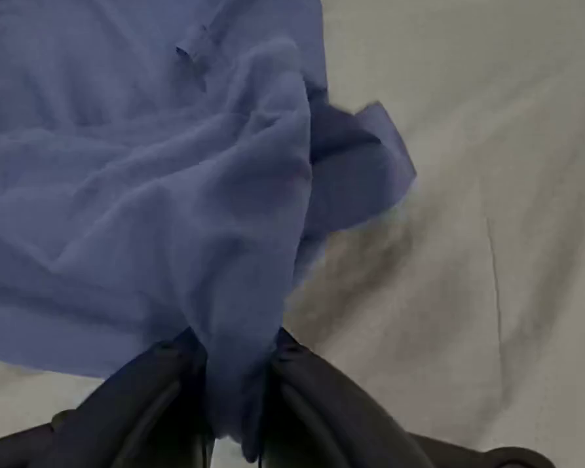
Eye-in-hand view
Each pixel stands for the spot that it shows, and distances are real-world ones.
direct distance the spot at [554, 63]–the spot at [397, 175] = 17.9 cm.
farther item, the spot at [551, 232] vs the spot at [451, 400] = The spot at [551, 232].
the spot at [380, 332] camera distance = 15.4 cm.
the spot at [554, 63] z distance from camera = 21.3 cm.
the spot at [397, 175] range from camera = 16.7 cm.
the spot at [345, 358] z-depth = 15.0 cm.
